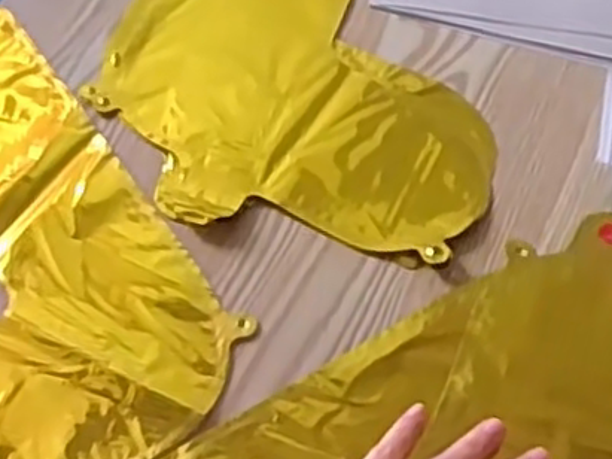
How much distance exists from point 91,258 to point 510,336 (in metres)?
0.241

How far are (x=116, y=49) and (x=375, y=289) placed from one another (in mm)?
252

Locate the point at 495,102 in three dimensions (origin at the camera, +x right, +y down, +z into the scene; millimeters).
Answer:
(122, -82, 636)

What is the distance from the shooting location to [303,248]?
0.564 metres

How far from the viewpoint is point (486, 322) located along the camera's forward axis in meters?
0.540

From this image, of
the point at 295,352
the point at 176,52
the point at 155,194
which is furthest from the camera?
the point at 176,52

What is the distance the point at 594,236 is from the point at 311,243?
16.5 cm

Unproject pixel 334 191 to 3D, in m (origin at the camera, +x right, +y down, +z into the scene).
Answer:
(0.017, -0.023, 0.585)

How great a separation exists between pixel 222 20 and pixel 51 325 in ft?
0.853

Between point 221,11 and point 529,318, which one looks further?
point 221,11

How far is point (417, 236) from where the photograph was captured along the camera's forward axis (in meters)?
0.567

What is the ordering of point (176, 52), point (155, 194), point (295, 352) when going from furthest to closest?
point (176, 52)
point (155, 194)
point (295, 352)

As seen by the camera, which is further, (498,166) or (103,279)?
(498,166)

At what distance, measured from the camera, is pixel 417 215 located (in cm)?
57.5

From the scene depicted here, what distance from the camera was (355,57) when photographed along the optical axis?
2.150 ft

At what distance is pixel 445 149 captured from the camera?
60.8 centimetres

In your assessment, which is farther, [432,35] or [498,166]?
[432,35]

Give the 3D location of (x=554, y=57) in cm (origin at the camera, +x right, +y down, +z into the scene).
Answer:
(16.6, -11.5, 66.3)

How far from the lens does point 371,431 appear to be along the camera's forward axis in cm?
50.1

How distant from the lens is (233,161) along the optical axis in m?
0.596

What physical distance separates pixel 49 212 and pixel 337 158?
0.179 metres

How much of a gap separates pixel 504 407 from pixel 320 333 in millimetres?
105

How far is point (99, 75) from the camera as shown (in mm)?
637
